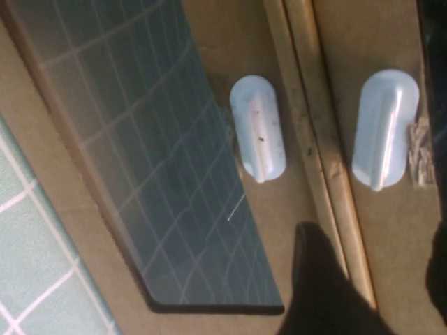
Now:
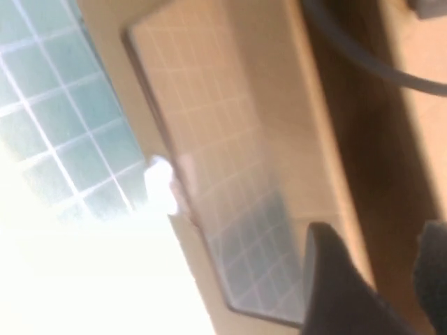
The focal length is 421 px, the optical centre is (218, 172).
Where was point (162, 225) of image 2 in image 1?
out of view
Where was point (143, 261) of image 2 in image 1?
out of view
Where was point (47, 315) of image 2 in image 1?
out of view
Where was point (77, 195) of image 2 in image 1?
out of view
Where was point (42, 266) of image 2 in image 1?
out of view
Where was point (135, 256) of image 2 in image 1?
out of view
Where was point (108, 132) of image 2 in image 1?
out of view
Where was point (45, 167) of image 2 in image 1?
out of view
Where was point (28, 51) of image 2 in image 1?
out of view
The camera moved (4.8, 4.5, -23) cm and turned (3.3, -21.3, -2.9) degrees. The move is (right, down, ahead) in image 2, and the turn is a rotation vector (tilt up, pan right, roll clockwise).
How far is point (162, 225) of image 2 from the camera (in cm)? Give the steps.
In image 1: out of view, so can't triangulate
Estimated depth ≈ 44.4 cm
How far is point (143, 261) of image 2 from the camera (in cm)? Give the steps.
In image 1: out of view, so can't triangulate
Estimated depth ≈ 42.7 cm
